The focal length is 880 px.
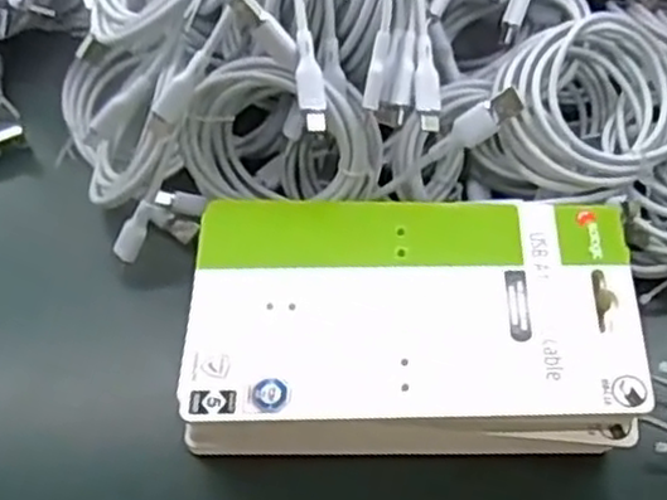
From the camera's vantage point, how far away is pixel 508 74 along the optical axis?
0.40 metres

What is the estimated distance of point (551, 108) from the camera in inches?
15.55

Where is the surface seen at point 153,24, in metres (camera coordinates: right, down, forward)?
(-0.074, -0.093, 0.393)

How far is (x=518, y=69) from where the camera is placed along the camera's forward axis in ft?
1.31

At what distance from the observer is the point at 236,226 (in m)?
0.38

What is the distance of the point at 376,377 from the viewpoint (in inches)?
13.31

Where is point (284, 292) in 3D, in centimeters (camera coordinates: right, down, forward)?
(-1.8, 1.9, 36.3)

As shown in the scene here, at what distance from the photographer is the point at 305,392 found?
335mm

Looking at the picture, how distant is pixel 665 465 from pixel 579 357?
73 millimetres

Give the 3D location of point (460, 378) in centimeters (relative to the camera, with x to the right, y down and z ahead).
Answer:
(5.0, 5.0, 33.6)

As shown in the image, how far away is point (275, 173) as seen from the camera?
442mm

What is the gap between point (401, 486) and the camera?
366mm

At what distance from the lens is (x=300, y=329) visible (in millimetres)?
353
